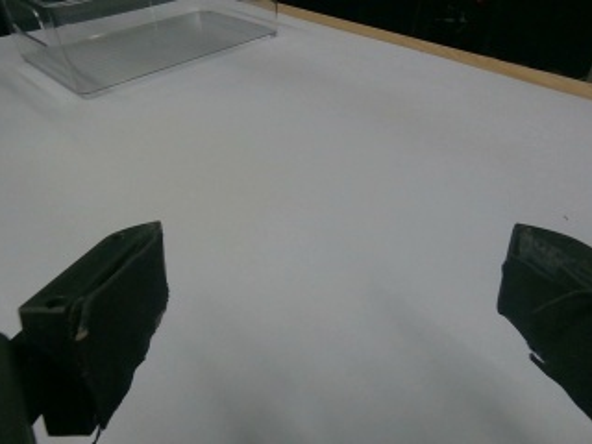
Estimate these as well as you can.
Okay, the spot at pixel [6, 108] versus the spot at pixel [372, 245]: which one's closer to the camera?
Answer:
The spot at pixel [372, 245]
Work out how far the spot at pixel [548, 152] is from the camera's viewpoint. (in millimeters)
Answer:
289 millimeters
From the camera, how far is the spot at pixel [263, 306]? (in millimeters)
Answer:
193 millimeters
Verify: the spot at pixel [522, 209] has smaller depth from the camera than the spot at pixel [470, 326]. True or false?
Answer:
False
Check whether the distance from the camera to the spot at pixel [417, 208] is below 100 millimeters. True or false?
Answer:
False
